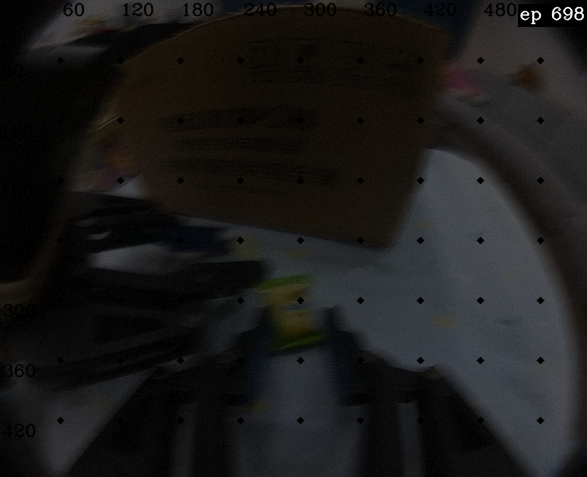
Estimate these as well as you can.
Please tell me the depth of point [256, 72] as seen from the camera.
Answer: Estimated at 84mm.
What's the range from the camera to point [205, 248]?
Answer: Around 140mm.
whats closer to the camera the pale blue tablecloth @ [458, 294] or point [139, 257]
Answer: The pale blue tablecloth @ [458, 294] is in front.
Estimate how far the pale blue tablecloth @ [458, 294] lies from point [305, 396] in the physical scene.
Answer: About 124mm apart.
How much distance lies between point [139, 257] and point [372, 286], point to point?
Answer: 183mm
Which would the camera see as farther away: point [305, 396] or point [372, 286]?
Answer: Point [372, 286] sits farther back.
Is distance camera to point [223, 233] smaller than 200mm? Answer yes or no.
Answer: Yes.
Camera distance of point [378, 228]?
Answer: The camera is 144mm from point [378, 228].
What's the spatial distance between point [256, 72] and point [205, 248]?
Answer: About 111mm apart.
